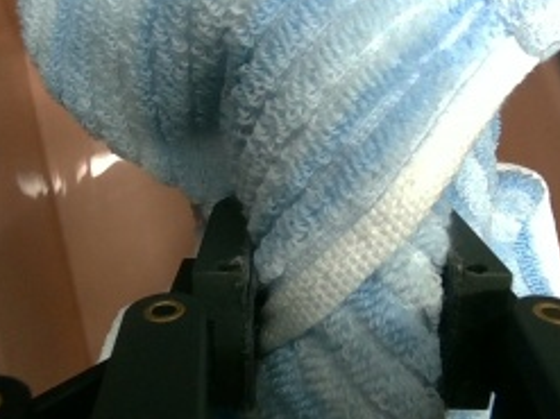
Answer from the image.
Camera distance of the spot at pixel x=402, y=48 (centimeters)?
7 cm
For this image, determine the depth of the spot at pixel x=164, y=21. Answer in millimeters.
81 mm
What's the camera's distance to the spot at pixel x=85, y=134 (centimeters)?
21 cm
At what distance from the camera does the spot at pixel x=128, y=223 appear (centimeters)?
21 cm
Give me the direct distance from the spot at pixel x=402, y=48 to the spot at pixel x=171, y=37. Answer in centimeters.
4 cm
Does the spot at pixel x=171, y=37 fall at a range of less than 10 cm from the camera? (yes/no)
yes
